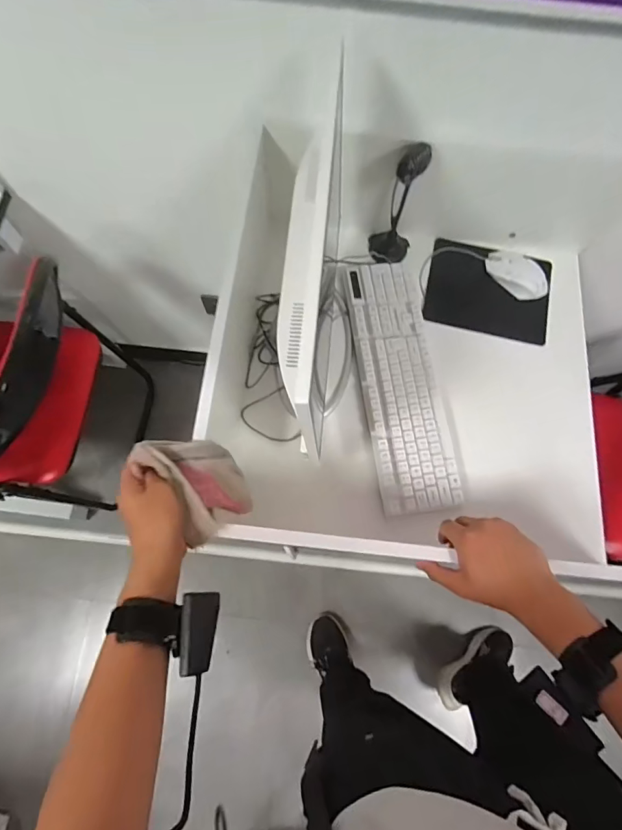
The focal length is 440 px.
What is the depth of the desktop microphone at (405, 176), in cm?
71.0
